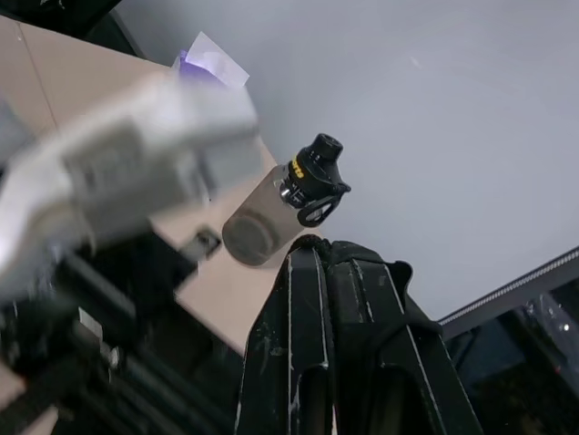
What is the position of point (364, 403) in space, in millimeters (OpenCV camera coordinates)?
(13, 31, 60)

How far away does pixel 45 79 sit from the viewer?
0.451 m

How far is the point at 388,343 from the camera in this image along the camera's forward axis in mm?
60

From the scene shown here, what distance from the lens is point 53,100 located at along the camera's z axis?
1.434 ft

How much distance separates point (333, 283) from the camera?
0.241ft

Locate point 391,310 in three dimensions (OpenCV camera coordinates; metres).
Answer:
(0.019, 0.017, 0.066)

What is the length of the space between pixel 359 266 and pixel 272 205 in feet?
1.237

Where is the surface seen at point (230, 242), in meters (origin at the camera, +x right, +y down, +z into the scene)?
(-0.080, 0.034, 0.490)

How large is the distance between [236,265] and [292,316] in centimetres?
42.7

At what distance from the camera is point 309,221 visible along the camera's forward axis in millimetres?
445

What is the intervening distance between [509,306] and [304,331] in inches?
28.97

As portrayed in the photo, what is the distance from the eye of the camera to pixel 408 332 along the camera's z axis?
6.2 centimetres

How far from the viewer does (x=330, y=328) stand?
64 mm

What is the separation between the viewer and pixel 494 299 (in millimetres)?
674

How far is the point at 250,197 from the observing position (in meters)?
0.472
